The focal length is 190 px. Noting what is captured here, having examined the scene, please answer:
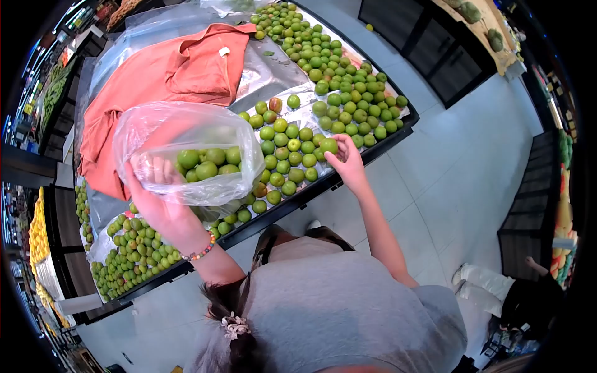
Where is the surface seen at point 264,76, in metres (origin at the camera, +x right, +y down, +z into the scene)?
(-0.082, -0.308, 0.466)

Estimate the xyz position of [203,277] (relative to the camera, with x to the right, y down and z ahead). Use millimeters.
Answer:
(-147, 146, 261)

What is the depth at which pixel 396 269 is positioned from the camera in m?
0.337

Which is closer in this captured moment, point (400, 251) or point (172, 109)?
point (172, 109)

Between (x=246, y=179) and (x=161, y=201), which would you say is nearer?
(x=161, y=201)

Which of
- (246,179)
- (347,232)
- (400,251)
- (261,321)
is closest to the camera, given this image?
(261,321)

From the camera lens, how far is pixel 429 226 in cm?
135.1

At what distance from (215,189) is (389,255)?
35.1 centimetres

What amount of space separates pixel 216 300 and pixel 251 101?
475mm

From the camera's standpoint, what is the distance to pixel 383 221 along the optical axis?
1.196ft

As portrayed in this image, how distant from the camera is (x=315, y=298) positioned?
199 mm

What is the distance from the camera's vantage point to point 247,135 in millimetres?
252

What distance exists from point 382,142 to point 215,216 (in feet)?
1.503

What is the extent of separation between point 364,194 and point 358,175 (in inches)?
1.56

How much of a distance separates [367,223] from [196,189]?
32.5 centimetres

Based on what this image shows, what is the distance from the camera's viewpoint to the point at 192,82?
0.400 metres

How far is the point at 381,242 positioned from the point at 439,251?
156.1 cm

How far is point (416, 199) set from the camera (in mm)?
1394

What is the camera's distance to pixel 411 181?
1393 mm

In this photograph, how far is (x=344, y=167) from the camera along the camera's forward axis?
1.207 ft

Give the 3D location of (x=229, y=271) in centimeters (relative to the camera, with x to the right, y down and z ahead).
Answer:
(-10.9, 14.4, 29.1)

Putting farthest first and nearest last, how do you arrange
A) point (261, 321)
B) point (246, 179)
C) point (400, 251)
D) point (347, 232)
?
1. point (347, 232)
2. point (400, 251)
3. point (246, 179)
4. point (261, 321)
